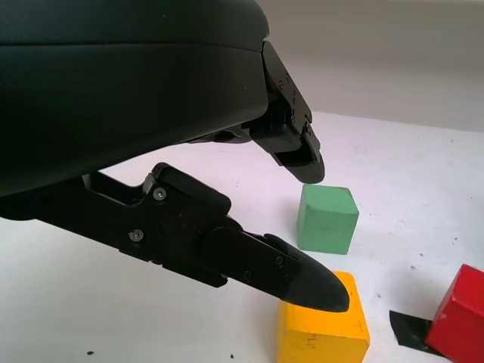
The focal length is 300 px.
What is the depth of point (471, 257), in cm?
27.5
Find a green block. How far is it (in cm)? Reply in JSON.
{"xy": [328, 215], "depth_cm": 25.4}
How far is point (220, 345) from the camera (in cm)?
19.4
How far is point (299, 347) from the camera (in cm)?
15.9
